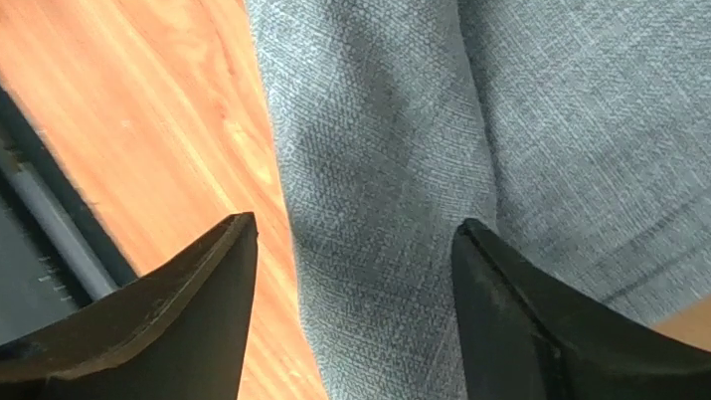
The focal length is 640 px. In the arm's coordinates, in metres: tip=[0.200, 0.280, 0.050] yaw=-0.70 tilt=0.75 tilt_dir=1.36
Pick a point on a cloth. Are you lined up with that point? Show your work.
Cloth: at (580, 62)
Spot straight below the gripper: (350, 229)
Gap right in the image ≈ 0.045 m
Gap up in the image ≈ 0.037 m
Image right, in the arm's axes = (cos(yaw), sin(yaw)) = (cos(-0.70), sin(-0.70)) = (0.765, -0.644)
Image up, in the arm's axes = (-sin(yaw), cos(yaw)) = (0.644, 0.765)
Move = gap right × image right + gap up × image up = 0.045 × (0.765, -0.644) + 0.037 × (0.644, 0.765) = (0.058, -0.001) m
Target = tip + move = (0.200, 0.280) + (0.058, -0.001) = (0.258, 0.279) m
Distance to move = √(0.058² + (-0.001)²) = 0.058 m
Lined up (within 0.02 m)? 0.058 ≥ 0.02, so no
